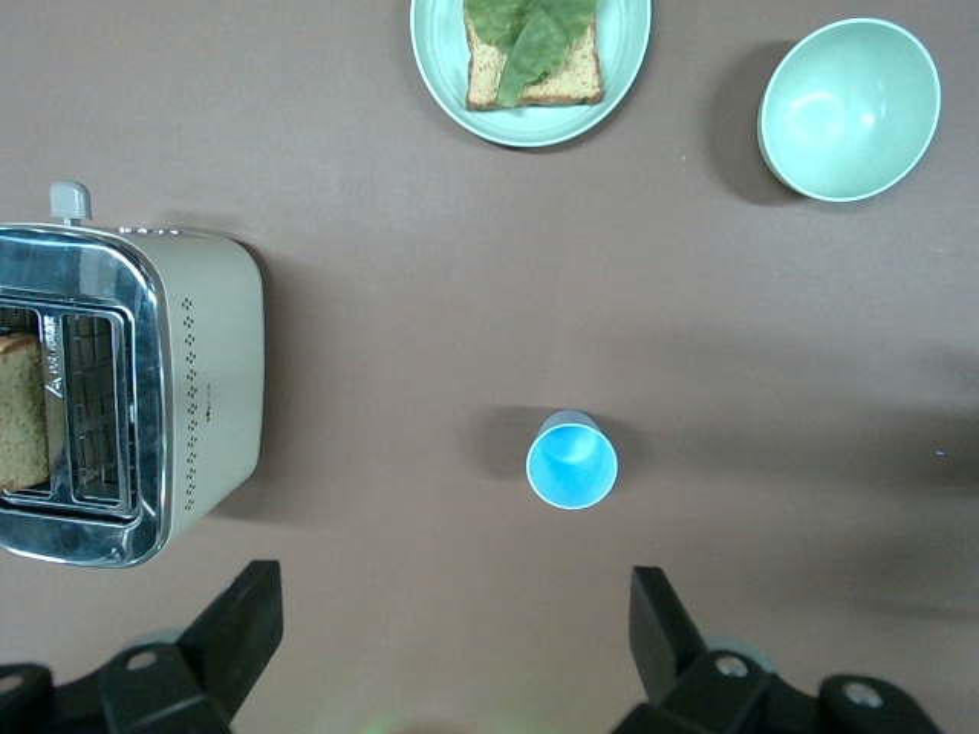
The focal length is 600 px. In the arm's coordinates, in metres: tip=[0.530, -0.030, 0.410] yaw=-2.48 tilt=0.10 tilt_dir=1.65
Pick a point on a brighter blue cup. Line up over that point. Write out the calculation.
Brighter blue cup: pixel (572, 462)
Where the gripper would land: (507, 364)
Error right in the image ≈ 0.062 m
Error up in the image ≈ -0.094 m
Image right, in the arm's axes = (cos(yaw), sin(yaw)) = (cos(-2.48), sin(-2.48)) = (-0.789, -0.614)
Image up, in the arm's axes = (-sin(yaw), cos(yaw)) = (0.614, -0.789)
Move = error right × image right + error up × image up = 0.062 × (-0.789, -0.614) + (-0.094) × (0.614, -0.789) = (-0.107, 0.036) m
Target = tip + move = (0.530, -0.030) + (-0.107, 0.036) = (0.423, 0.006) m
Distance to move = √((-0.107)² + 0.036²) = 0.113 m
Already lined up (within 0.02 m)? 0.113 ≥ 0.02, so no
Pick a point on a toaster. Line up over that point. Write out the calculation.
Toaster: pixel (144, 317)
Where the gripper would land: (507, 364)
Error right in the image ≈ -0.239 m
Error up in the image ≈ 0.062 m
Image right, in the arm's axes = (cos(yaw), sin(yaw)) = (cos(-2.48), sin(-2.48)) = (-0.789, -0.614)
Image up, in the arm's axes = (-sin(yaw), cos(yaw)) = (0.614, -0.789)
Move = error right × image right + error up × image up = -0.239 × (-0.789, -0.614) + 0.062 × (0.614, -0.789) = (0.227, 0.098) m
Target = tip + move = (0.530, -0.030) + (0.227, 0.098) = (0.757, 0.068) m
Distance to move = √(0.227² + 0.098²) = 0.247 m
Already lined up (within 0.02 m)? 0.247 ≥ 0.02, so no
